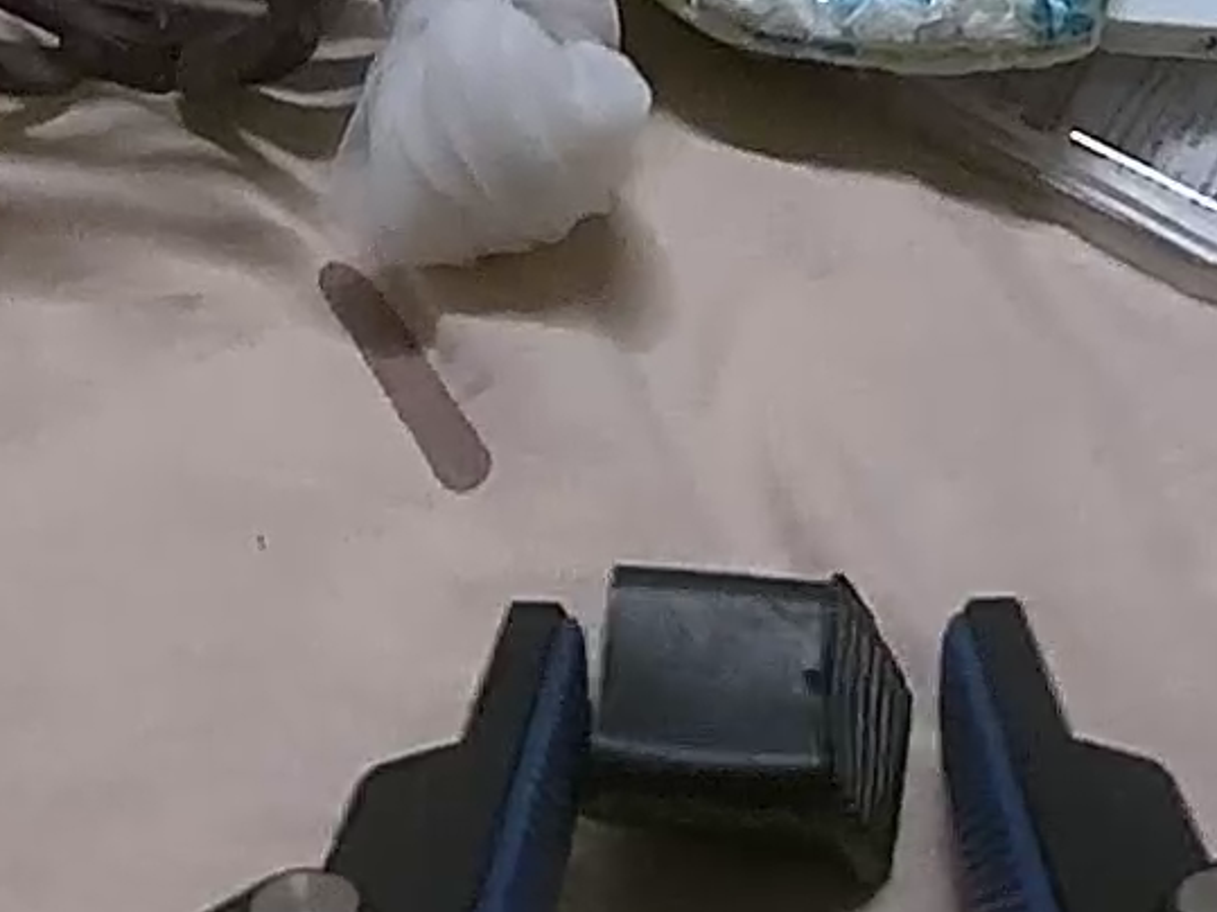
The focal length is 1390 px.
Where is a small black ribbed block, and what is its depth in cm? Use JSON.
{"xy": [746, 705], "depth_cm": 11.3}
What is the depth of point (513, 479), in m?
0.154
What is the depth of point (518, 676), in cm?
11.0
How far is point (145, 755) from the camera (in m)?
0.126
